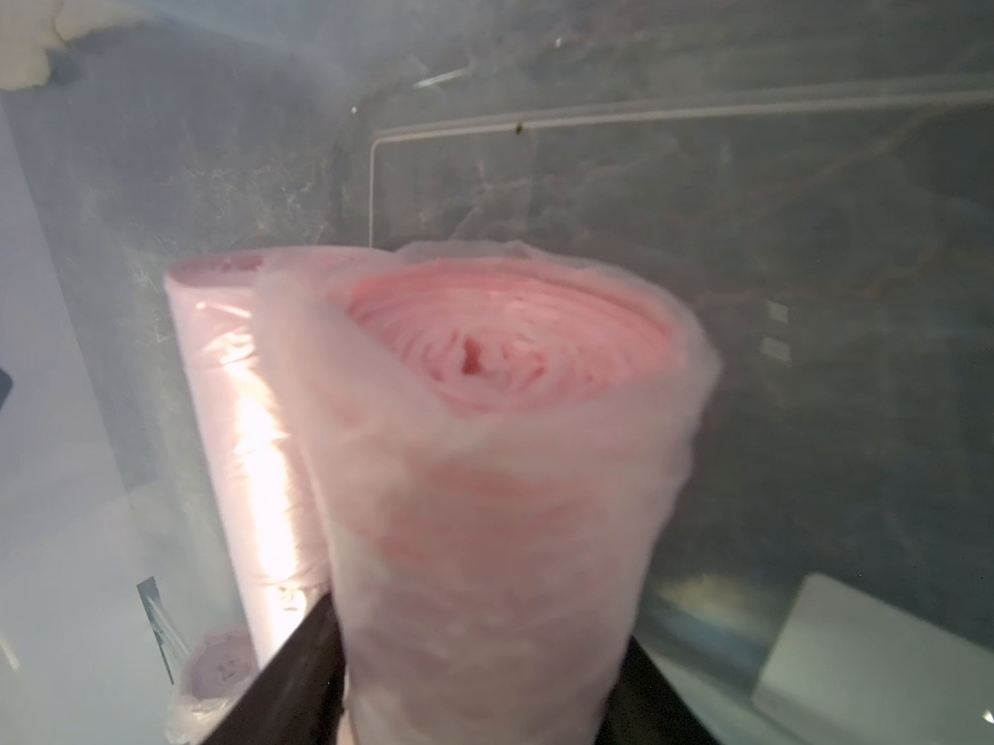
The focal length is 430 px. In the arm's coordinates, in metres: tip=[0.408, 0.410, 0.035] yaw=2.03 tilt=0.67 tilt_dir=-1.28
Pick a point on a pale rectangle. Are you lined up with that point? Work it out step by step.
Pale rectangle: at (877, 675)
Where the gripper would land if lowered straight down: (504, 569)
Gap right in the image: about 0.066 m
Gap up in the image: about 0.018 m, ignoring height (the point only appears below the landing spot because of the viewpoint)
Image right, in the arm's axes = (cos(yaw), sin(yaw)) = (cos(2.03), sin(2.03)) = (-0.443, 0.896)
Image up, in the arm's axes = (-sin(yaw), cos(yaw)) = (-0.896, -0.443)
Move = gap right * image right + gap up * image up = 0.066 * (-0.443, 0.896) + 0.018 * (-0.896, -0.443) = (-0.045, 0.051) m
Target = tip + move = (0.408, 0.410) + (-0.045, 0.051) = (0.363, 0.461) m
Length of the move = sqrt((-0.045)^2 + 0.051^2) = 0.068 m
Lined up (within 0.02 m)? 0.068 >= 0.02, so no
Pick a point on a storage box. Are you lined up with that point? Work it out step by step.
Storage box: at (103, 200)
Where the gripper would land if lowered straight down: (504, 569)
Gap right in the image: about -0.236 m
Gap up in the image: about 0.082 m
Image right, in the arm's axes = (cos(yaw), sin(yaw)) = (cos(2.03), sin(2.03)) = (-0.443, 0.896)
Image up, in the arm's axes = (-sin(yaw), cos(yaw)) = (-0.896, -0.443)
Move = gap right * image right + gap up * image up = -0.236 * (-0.443, 0.896) + 0.082 * (-0.896, -0.443) = (0.031, -0.248) m
Target = tip + move = (0.408, 0.410) + (0.031, -0.248) = (0.439, 0.162) m
Length of the move = sqrt(0.031^2 + (-0.248)^2) = 0.250 m
Lined up (within 0.02 m)? 0.250 >= 0.02, so no
